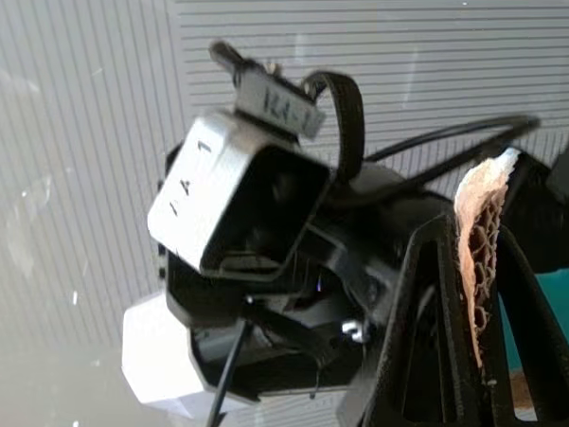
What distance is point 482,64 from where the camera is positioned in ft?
2.359

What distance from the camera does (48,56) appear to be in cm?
66.4

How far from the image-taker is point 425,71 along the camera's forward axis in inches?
28.20

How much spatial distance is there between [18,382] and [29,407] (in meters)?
0.045

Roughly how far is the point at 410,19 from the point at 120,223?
0.404 meters

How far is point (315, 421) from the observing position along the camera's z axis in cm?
97.0

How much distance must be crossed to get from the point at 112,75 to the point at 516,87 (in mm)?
462

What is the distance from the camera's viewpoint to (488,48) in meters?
0.711

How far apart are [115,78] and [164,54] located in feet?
0.181

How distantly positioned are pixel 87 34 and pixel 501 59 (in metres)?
0.451

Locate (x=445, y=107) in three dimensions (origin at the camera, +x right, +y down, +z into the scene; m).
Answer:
(0.196, -0.131, 0.739)

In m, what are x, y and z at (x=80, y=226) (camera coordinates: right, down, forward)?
(-0.226, 0.017, 0.754)

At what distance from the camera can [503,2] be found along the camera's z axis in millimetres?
687

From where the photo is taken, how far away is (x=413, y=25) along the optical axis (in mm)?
689

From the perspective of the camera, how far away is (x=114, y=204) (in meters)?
0.748

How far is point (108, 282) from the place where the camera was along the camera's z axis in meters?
0.793

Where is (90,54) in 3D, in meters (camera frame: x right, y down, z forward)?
(-0.186, -0.156, 0.667)

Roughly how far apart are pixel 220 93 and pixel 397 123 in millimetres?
207
